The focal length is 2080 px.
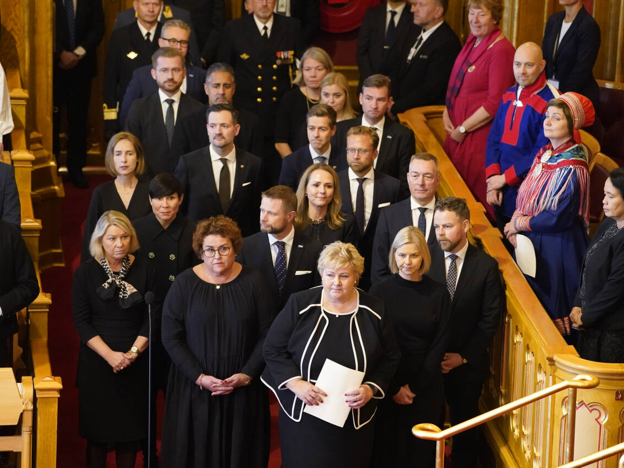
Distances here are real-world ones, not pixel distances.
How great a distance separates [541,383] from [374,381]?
69 centimetres

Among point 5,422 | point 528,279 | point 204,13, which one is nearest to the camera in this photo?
point 5,422

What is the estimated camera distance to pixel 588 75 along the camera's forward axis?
13.5 meters

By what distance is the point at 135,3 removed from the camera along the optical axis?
47.5 feet

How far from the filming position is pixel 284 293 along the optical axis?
9687mm

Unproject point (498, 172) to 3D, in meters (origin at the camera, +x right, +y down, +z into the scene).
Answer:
(1.02, -0.34, 11.44)

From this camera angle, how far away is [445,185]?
11681 mm

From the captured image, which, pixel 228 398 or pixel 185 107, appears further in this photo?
pixel 185 107

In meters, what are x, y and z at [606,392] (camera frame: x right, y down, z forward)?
(1.13, 0.61, 7.96)

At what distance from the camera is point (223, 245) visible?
8.87 meters

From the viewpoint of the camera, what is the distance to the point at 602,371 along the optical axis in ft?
25.9

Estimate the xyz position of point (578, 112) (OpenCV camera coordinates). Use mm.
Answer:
(1297, -591, 10158)

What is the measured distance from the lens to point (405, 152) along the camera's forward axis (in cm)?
1180

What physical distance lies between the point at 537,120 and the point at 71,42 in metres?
5.78

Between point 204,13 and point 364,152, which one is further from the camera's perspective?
point 204,13

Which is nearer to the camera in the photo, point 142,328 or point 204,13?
point 142,328

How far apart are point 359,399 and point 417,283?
774 mm

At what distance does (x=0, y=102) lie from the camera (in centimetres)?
1208

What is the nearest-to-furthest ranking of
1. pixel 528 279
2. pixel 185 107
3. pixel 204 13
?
pixel 528 279
pixel 185 107
pixel 204 13

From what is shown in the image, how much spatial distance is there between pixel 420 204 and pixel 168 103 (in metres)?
2.73

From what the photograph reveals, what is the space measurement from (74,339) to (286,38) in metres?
3.26

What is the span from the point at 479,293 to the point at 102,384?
175 centimetres

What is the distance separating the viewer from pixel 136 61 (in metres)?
14.3
